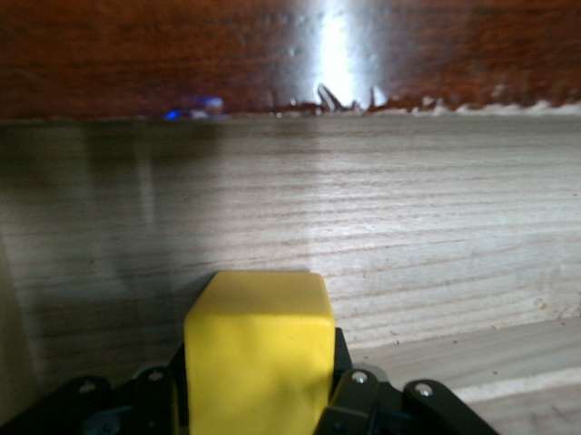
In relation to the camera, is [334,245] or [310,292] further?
[334,245]

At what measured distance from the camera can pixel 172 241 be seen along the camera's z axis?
154mm

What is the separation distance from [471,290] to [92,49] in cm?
19.7

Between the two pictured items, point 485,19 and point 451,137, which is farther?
point 451,137

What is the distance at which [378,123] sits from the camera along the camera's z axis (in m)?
0.16

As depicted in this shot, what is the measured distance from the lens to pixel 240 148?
0.15 meters

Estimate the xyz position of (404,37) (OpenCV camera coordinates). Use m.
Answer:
(0.023, -0.037, 0.071)

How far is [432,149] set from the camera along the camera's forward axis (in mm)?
168

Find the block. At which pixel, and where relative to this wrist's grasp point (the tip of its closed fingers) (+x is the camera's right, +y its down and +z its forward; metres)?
(259, 354), offset (0.000, -0.014, -0.047)

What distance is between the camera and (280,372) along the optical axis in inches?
4.64

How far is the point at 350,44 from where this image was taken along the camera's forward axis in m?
0.07

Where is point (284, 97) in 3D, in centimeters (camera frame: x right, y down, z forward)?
(-0.2, -2.4, 6.9)

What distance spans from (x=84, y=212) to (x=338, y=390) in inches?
4.76

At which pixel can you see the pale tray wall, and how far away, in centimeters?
[408,236], 17.6 centimeters

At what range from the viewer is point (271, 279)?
152 millimetres

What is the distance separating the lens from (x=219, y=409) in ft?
0.39

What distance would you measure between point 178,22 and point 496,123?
0.535 feet

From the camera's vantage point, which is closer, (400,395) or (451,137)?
(400,395)

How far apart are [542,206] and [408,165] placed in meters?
0.08
